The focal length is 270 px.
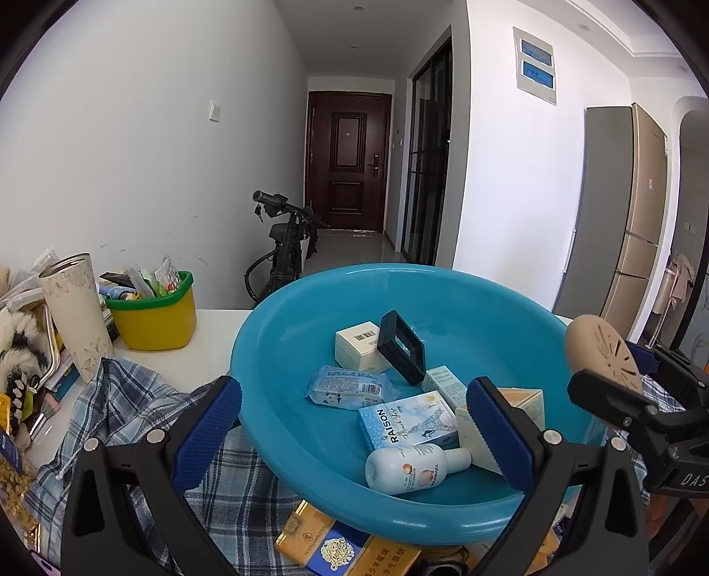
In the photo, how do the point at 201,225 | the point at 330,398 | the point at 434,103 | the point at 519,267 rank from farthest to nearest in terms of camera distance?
1. the point at 434,103
2. the point at 519,267
3. the point at 201,225
4. the point at 330,398

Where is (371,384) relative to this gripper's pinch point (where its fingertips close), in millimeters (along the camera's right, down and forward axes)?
(17, 52, 137)

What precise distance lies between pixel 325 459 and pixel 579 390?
20.3 centimetres

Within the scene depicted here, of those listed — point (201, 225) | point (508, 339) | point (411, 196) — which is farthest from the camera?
point (411, 196)

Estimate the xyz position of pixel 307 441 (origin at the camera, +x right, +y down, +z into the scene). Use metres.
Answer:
(-0.042, 0.128, 0.220)

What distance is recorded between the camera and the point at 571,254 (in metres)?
1.454

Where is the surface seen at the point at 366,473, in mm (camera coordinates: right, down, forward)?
(9, 130, 174)

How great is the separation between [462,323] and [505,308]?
6.4 cm

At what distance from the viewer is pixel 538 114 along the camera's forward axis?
42.19 inches

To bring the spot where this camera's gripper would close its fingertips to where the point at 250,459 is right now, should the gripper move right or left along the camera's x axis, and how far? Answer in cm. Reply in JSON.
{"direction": "left", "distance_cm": 8.7}

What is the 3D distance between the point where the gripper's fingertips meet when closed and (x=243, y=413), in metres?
0.077

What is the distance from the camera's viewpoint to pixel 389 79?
9.974 feet

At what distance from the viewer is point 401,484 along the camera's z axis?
0.159m

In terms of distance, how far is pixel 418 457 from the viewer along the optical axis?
0.176m

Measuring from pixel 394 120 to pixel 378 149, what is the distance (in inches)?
20.50

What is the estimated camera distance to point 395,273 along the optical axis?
0.369 m

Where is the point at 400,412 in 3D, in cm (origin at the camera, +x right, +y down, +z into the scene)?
(4.4, 10.7, 24.0)

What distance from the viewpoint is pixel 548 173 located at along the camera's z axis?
1237mm

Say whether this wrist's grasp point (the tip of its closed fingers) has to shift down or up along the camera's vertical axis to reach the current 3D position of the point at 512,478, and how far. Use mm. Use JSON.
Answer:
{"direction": "down", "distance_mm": 24}

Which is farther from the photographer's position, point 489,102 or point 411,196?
point 411,196

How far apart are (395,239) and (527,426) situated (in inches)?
136.61

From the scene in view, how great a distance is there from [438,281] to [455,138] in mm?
1460

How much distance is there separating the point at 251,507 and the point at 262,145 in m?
2.062

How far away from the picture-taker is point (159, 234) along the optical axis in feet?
2.366

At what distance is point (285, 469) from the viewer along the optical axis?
4.58 inches

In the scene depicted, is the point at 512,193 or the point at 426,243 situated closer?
the point at 512,193

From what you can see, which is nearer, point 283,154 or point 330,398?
point 330,398
